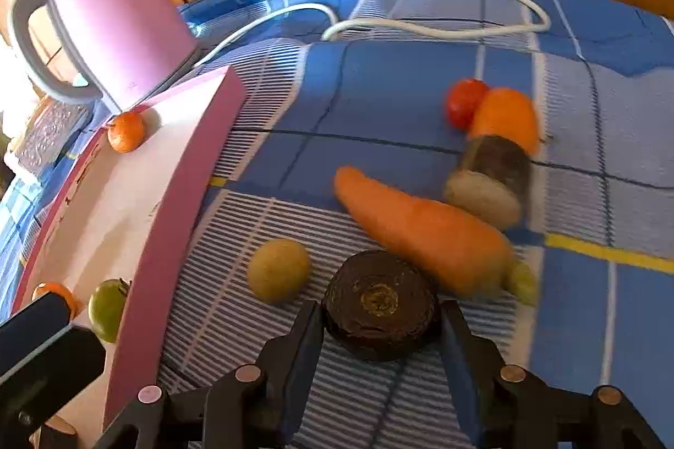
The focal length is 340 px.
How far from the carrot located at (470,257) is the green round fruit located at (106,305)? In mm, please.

163 mm

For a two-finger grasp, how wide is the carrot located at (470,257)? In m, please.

0.025 m

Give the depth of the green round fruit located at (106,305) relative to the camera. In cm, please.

11.8 cm

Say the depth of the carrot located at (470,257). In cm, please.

11.2 cm

